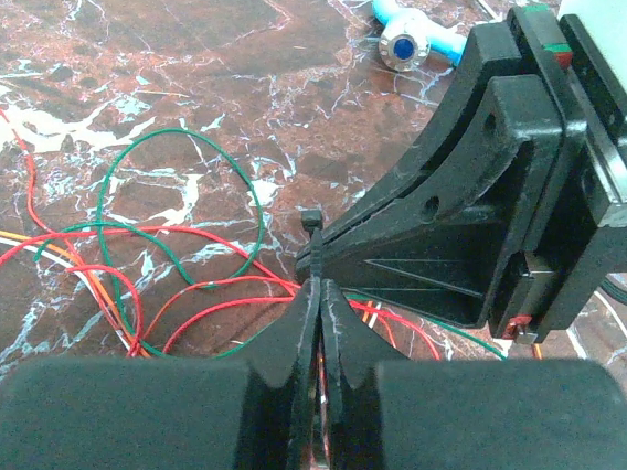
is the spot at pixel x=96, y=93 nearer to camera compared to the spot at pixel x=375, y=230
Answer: no
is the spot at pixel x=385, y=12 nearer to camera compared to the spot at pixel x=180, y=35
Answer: no
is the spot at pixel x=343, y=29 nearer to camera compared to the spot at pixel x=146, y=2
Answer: no
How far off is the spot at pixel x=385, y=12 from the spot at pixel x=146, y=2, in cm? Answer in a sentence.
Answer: From the spot at pixel x=146, y=2 to the spot at pixel x=385, y=12 it is 18.5 cm.
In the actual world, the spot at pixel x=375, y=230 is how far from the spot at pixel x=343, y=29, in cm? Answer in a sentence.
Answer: As the crow flies, the spot at pixel x=375, y=230 to the spot at pixel x=343, y=29 is 26.1 cm.
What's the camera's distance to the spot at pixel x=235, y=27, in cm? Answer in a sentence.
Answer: The z-distance from the camera to the spot at pixel x=235, y=27 is 31.6 cm.
